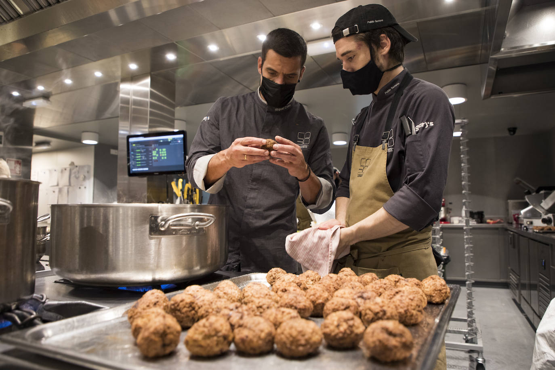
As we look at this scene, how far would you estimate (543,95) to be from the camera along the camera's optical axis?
5.21m

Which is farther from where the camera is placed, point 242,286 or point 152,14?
point 152,14

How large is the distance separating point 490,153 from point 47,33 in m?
8.74

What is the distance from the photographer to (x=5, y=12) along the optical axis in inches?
102

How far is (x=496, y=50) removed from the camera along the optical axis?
2.66 m

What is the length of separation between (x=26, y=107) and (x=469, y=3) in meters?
5.56

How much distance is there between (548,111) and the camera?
20.0ft

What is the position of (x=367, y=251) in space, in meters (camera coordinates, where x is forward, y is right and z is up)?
(1.22, 0.31, -0.23)

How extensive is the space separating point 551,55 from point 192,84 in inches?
143

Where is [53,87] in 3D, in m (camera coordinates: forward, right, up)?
(4.31, -2.72, 1.18)

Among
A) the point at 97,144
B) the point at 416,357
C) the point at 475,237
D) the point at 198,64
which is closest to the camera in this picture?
the point at 416,357

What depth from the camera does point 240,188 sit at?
1.48 meters

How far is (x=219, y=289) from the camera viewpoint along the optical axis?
0.82 m

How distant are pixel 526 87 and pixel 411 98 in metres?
2.75

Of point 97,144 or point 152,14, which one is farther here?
point 97,144

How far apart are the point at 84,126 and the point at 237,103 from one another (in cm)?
633

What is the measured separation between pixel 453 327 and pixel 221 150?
3.16 metres

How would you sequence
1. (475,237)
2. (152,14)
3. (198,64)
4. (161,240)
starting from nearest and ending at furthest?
(161,240)
(152,14)
(198,64)
(475,237)

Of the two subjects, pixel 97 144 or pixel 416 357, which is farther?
pixel 97 144

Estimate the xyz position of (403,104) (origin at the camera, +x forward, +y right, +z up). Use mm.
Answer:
(1172, 415, 267)

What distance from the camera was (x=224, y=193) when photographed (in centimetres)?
152

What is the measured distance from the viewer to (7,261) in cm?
71

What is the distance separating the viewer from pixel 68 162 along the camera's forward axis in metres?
8.83
